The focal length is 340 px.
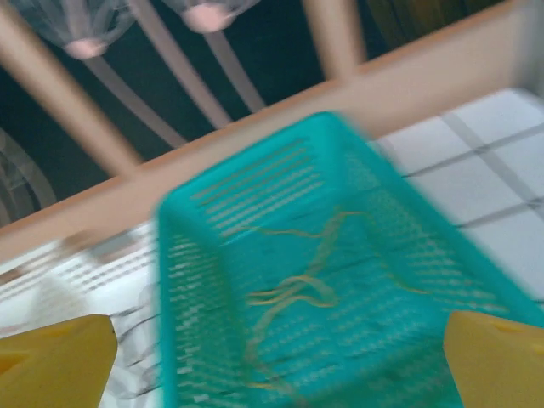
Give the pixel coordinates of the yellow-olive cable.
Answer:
(293, 293)

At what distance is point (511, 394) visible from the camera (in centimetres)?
6.9

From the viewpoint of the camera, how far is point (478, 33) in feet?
1.451

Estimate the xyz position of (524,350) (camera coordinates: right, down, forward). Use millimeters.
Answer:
(51, 29, 67)

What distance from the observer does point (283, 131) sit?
0.426 meters

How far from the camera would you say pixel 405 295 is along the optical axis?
335mm

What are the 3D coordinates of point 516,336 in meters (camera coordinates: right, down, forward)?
(0.054, 0.028, 0.073)

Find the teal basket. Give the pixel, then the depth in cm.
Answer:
[247, 161], 43.2 cm

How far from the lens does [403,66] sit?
459 millimetres

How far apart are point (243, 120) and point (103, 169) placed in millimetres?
226

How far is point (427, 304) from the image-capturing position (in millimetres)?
319

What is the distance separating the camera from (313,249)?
0.417 metres

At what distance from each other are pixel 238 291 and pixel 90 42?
0.344m

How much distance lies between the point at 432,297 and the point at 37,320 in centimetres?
46.6

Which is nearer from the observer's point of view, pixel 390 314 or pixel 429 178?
pixel 390 314

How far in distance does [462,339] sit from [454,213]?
1.101ft

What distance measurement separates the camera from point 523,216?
0.347m

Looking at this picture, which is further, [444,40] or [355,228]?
[444,40]

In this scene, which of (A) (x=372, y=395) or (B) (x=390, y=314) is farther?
(B) (x=390, y=314)
